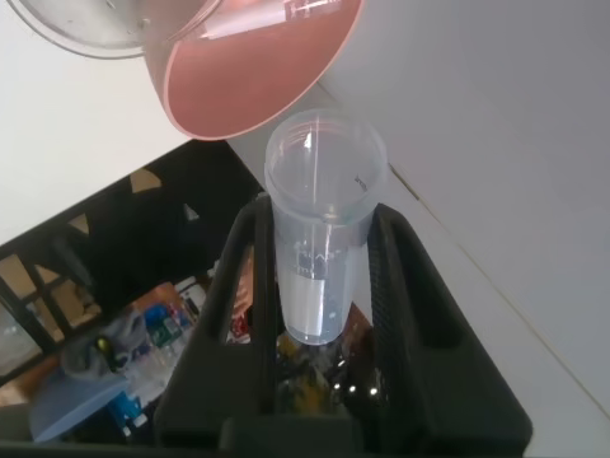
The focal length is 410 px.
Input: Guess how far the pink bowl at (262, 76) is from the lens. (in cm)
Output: 32.0 cm or so.
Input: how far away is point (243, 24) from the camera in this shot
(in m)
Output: I'd say 0.260 m.
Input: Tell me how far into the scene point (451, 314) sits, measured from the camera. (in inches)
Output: Roughly 3.4 in from the viewpoint.
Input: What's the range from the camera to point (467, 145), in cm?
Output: Around 35.5 cm.
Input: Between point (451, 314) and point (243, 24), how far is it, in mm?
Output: Estimated: 237 mm.
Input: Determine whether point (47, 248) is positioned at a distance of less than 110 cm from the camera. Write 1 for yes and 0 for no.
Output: 1
